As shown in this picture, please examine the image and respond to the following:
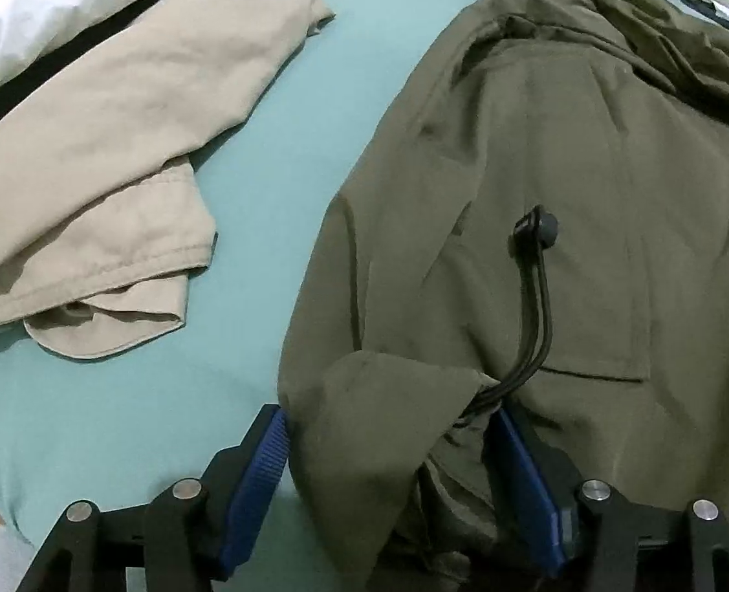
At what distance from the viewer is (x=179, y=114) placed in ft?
0.540

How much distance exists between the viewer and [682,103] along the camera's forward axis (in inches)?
8.34

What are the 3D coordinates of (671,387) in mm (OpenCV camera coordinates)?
(111, 33, 111)

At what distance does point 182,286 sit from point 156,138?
0.074 meters

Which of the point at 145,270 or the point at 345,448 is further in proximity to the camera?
the point at 145,270

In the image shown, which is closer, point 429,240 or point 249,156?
point 429,240

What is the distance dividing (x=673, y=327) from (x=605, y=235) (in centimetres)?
4.7

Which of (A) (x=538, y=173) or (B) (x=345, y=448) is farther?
(A) (x=538, y=173)

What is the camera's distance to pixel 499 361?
0.118 metres

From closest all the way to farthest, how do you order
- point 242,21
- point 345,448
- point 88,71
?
point 345,448
point 88,71
point 242,21

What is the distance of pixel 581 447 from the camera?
0.104 meters

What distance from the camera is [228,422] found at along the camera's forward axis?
0.375ft

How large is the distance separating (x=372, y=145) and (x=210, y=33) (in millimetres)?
132

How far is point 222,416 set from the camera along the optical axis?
115 millimetres

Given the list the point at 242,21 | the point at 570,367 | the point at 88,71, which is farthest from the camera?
the point at 242,21

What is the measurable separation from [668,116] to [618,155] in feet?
0.257

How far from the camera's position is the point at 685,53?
0.210m

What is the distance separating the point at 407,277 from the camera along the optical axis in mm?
134

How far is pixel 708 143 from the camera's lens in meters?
0.172

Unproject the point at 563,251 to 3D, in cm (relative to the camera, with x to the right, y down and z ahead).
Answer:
(7.5, -1.7, 13.8)

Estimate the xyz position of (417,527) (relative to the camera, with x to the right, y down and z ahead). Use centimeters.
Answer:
(1.4, 6.3, 9.5)

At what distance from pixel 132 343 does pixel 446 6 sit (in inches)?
14.44

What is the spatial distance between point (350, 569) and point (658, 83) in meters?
0.376
